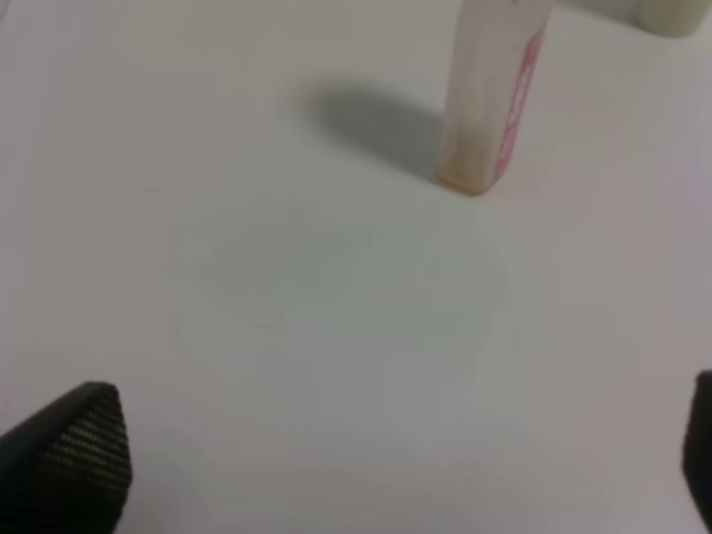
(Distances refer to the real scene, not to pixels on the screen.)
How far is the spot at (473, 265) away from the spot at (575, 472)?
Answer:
0.112 m
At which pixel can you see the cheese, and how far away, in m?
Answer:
No cheese in view, so I can't say.
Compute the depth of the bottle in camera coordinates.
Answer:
0.327 m
